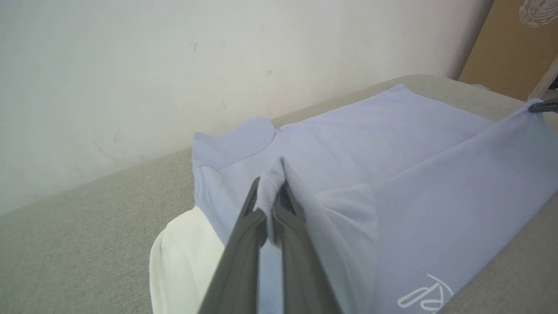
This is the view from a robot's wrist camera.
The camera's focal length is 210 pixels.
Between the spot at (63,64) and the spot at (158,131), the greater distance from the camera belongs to the spot at (158,131).
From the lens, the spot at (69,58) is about 0.338 metres away.
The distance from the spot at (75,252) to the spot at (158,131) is 0.317 metres.
